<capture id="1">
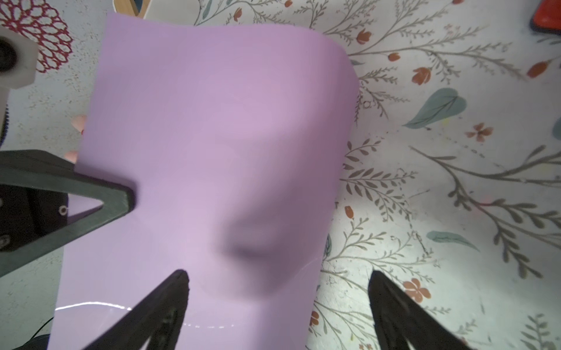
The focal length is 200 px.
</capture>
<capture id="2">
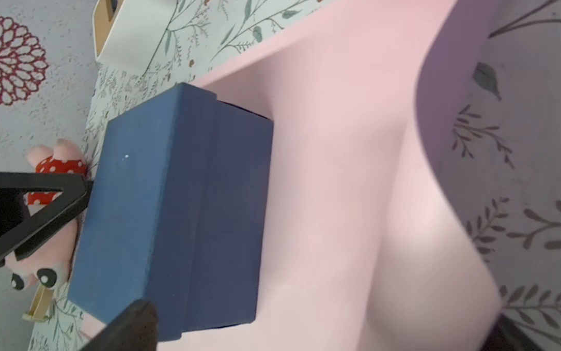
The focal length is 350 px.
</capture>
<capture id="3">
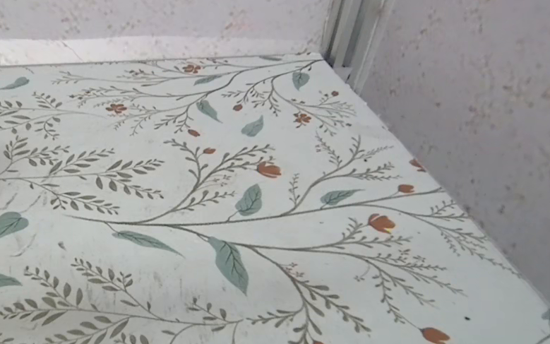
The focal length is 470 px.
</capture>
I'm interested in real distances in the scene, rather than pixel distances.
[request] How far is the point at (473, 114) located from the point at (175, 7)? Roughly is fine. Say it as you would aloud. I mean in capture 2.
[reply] forty-four centimetres
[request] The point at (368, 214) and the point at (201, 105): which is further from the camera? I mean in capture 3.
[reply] the point at (201, 105)
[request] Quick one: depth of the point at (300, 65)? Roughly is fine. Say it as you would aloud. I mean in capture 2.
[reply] twenty-five centimetres
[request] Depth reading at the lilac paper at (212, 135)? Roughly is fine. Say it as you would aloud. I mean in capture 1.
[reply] twelve centimetres
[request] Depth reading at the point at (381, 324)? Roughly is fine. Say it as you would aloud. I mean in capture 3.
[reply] twenty-five centimetres
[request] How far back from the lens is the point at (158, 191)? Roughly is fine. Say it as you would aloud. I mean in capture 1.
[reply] thirteen centimetres
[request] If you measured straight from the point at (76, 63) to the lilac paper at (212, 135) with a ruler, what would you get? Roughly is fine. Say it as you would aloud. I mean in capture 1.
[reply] sixty-four centimetres
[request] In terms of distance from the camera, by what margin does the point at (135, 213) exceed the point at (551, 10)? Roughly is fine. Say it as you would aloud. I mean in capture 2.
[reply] nine centimetres
